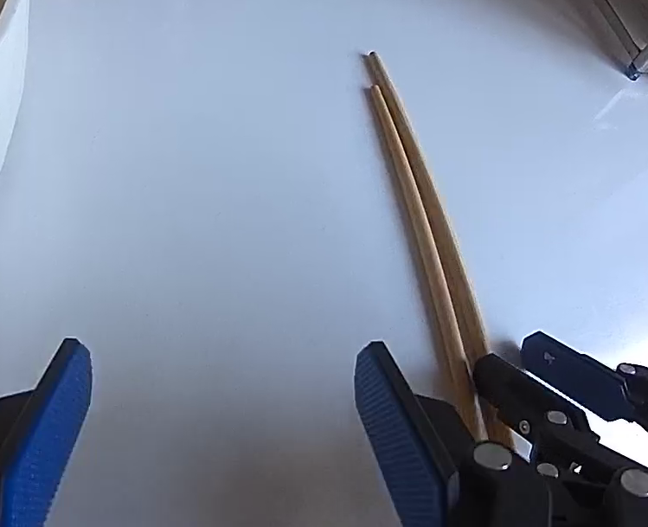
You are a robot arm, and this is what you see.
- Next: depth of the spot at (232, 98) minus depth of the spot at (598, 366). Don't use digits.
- Thirty-four millimetres
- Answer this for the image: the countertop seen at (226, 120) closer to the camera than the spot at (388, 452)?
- No
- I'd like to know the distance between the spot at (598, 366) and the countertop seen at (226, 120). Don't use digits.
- One hundred eighty-six millimetres
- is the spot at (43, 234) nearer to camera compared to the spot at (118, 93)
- Yes
